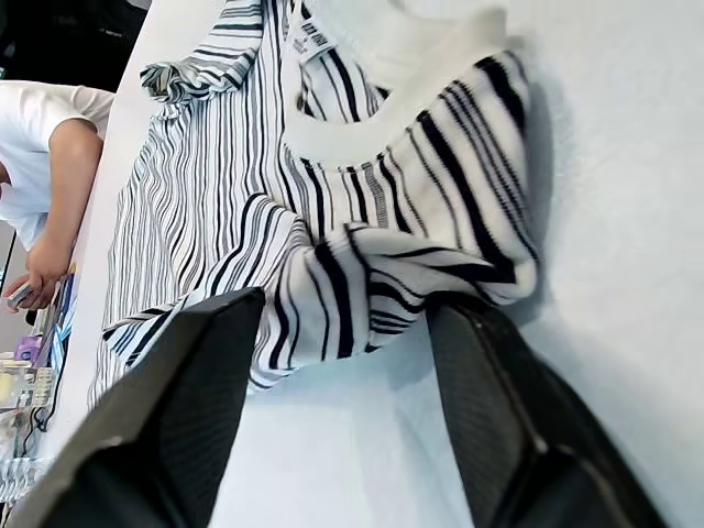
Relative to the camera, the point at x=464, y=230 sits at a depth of 0.084m.
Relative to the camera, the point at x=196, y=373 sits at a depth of 0.063m.
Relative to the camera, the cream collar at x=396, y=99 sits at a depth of 0.111m.
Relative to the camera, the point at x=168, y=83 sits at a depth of 0.296m.
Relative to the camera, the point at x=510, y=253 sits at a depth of 0.079m.
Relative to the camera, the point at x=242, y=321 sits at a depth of 0.080m.
